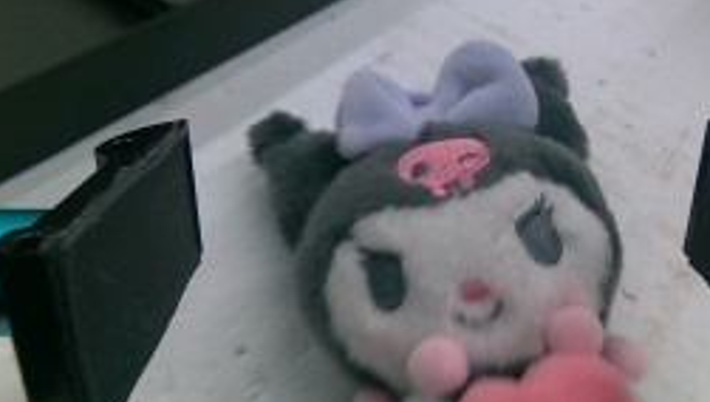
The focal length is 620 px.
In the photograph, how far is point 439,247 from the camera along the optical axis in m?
0.11

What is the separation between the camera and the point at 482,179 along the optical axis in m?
0.12

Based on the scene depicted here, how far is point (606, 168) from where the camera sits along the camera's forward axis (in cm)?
19.3

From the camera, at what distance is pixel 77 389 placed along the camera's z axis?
0.07 metres

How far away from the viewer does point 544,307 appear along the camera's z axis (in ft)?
0.35

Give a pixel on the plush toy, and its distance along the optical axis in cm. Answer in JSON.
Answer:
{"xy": [454, 244], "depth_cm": 11.1}

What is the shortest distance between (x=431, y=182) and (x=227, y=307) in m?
0.07

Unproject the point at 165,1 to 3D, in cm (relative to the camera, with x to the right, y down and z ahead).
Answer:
(-6.1, -6.5, 19.7)

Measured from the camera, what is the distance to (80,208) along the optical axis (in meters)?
0.07

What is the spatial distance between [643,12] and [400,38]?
0.11 meters

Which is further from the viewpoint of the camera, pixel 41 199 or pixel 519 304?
pixel 41 199

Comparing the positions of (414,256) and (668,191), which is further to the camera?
(668,191)

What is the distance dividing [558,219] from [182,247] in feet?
0.22

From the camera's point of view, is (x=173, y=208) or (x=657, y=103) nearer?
(x=173, y=208)

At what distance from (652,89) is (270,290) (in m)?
0.16

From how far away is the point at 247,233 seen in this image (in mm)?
168

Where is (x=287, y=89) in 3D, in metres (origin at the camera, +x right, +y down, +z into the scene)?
(-0.022, -0.037, 0.201)

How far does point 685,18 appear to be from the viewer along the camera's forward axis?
247 mm
